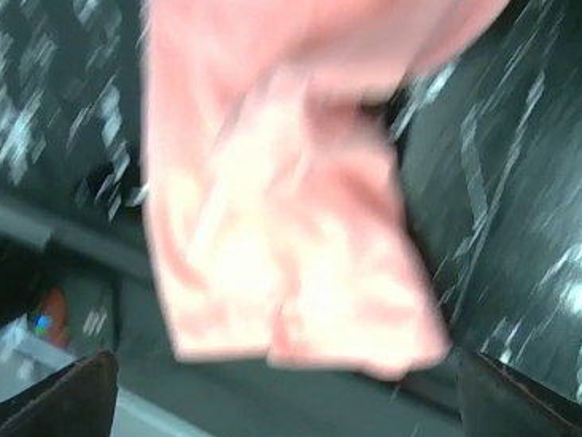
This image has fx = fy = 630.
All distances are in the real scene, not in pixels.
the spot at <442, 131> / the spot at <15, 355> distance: 44.2 centimetres.
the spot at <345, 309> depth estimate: 34.7 centimetres.
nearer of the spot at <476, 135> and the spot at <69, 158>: The spot at <476, 135>.
